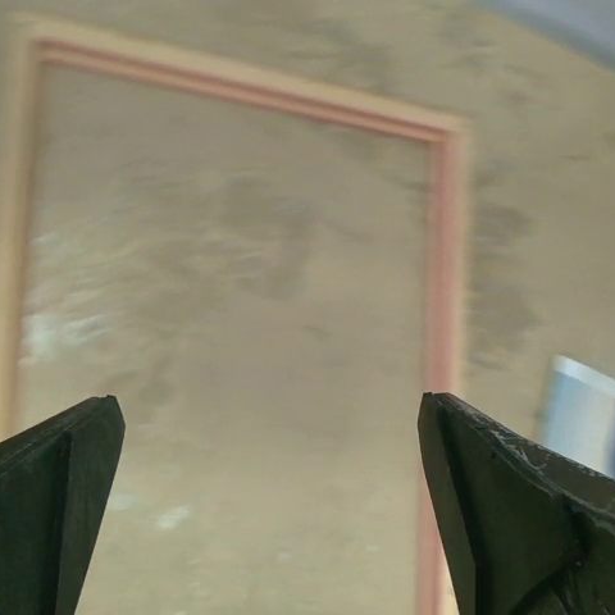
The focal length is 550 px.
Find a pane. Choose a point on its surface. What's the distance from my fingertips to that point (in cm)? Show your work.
Where the fingertips would meet: pixel (271, 406), depth ≈ 14.8 cm
Pane: pixel (226, 294), depth ≈ 38.7 cm
Ahead = object depth - fingertip depth = 38.7 - 14.8 = 23.9 cm
Right of the fingertips ≈ -4.4 cm
Down from the fingertips ≈ -3.8 cm
Total distance = √(ahead² + right² + down²) = √(23.9² + (-4.4)² + (-3.8)²) = 24.6 cm
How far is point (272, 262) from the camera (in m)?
0.401
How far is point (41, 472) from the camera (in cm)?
10.1
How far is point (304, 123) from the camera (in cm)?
41.6
